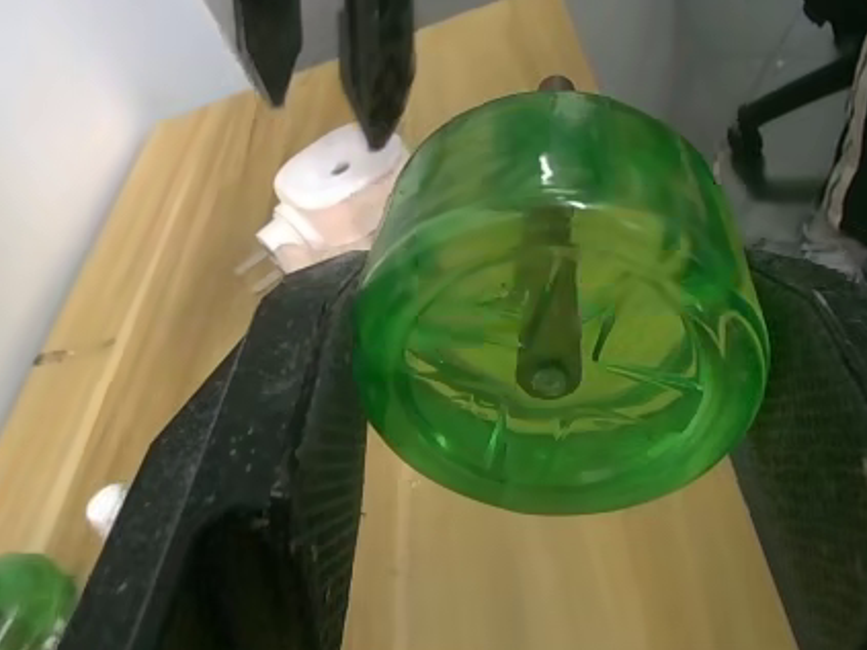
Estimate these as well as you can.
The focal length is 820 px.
> Report the depth value at the green bottle at (562, 349). Measure in mm. Answer in JSON.
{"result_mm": 79}
> narrower than 20 millimetres, the green bottle at (562, 349)? Answer in JSON.
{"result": false}
